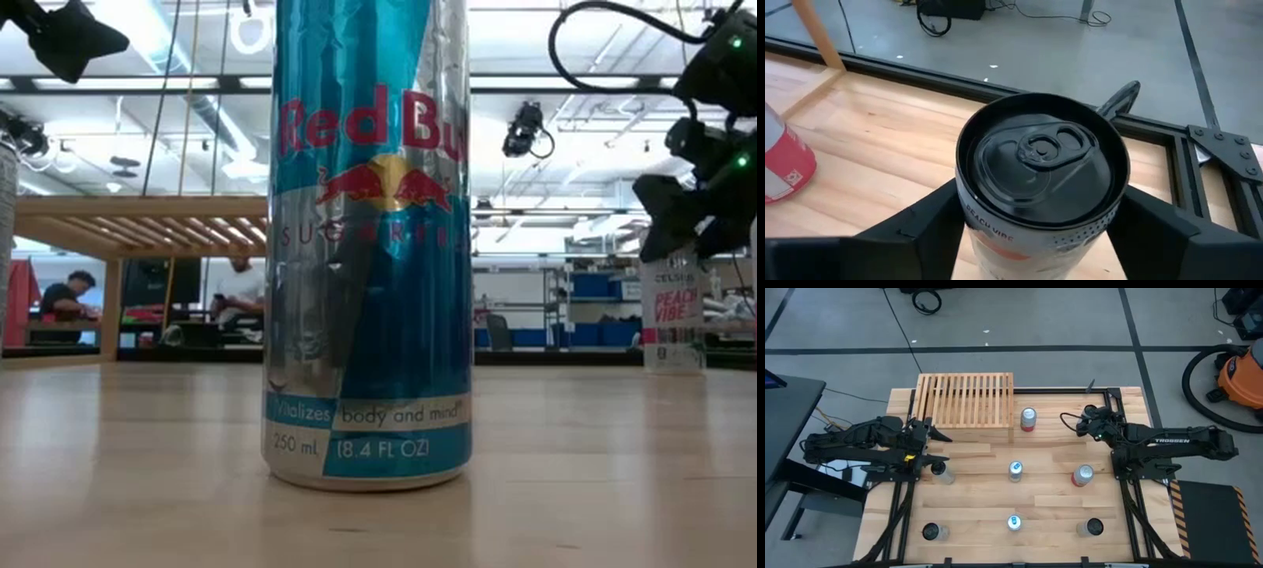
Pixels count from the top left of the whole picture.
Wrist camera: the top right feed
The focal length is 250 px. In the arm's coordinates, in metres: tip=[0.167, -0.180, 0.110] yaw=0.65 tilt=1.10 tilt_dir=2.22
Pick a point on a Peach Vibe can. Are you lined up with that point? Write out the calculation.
Peach Vibe can: pixel (1042, 168)
Going straight down, the gripper lands at: (1037, 183)
Error right in the image ≈ -0.001 m
Error up in the image ≈ -0.013 m (measured in the arm's xy plane; from this camera angle, the point appears above the landing spot)
Image right, in the arm's axes = (cos(yaw), sin(yaw)) = (cos(0.65), sin(0.65)) = (0.796, 0.605)
Image up, in the arm's axes = (-sin(yaw), cos(yaw)) = (-0.605, 0.796)
Move = error right × image right + error up × image up = -0.001 × (0.796, 0.605) + (-0.013) × (-0.605, 0.796) = (0.007, -0.011) m
Target = tip + move = (0.167, -0.180) + (0.007, -0.011) = (0.174, -0.191) m
Length of the move = √(0.007² + (-0.011)²) = 0.013 m
Lined up (within 0.02 m)? 0.013 < 0.02, so yes
